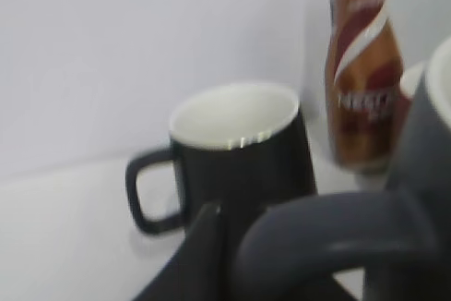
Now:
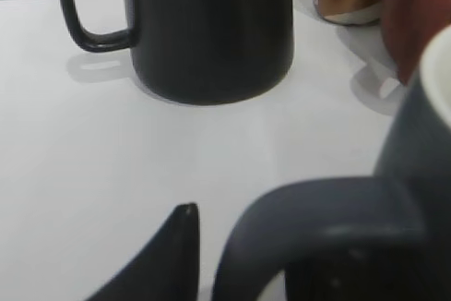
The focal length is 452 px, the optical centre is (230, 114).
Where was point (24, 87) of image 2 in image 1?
[97, 265]
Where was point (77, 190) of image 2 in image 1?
out of view
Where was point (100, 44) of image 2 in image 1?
[159, 227]
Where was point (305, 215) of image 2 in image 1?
on the gripper
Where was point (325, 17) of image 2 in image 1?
[343, 163]
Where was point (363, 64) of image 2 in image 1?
hidden
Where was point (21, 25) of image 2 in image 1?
[83, 194]
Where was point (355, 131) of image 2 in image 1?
hidden
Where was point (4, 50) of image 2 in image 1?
[73, 224]
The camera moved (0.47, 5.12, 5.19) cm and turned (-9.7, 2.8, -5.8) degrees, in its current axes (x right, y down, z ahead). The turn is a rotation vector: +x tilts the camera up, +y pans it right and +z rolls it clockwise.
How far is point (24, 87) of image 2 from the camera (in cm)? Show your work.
In image 1: (97, 265)
Lens distortion: small
With the camera's turn undone = (97, 265) rotated by (9.7, -2.8, 5.8) degrees = (68, 171)
Disparity in y = 171 − 87 = 84 px
Pixels from centre = 171 − 114 = 57 px
Depth = (focal length × move down − pixels from centre × move ahead) / disparity = (452 × 5.12 − 57 × 5.19) / 84 = (2314.24 − 295.83) / 84 = 2018.41 / 84 = 24.0 cm
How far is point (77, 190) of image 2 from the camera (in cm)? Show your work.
In image 1: out of view, so can't triangulate
Depth by eye ≈ 17.6 cm
